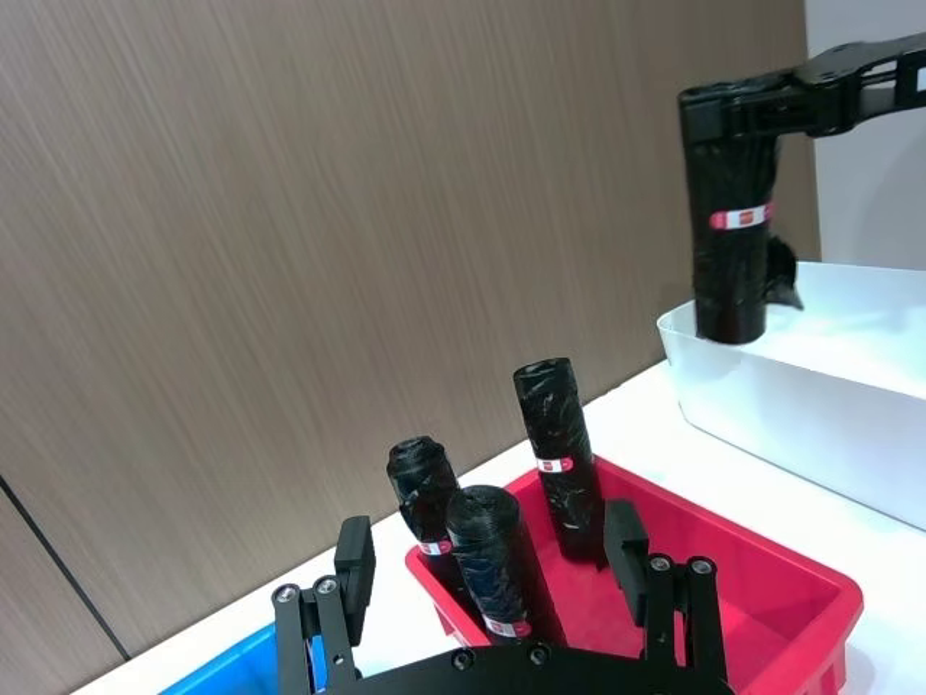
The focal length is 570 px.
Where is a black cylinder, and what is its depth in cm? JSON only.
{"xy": [494, 549], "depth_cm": 29.0}
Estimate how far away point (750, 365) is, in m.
0.469
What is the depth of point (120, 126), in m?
0.441
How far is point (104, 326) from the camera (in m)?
0.461
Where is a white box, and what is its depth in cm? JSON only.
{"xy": [821, 397], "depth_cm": 41.8}
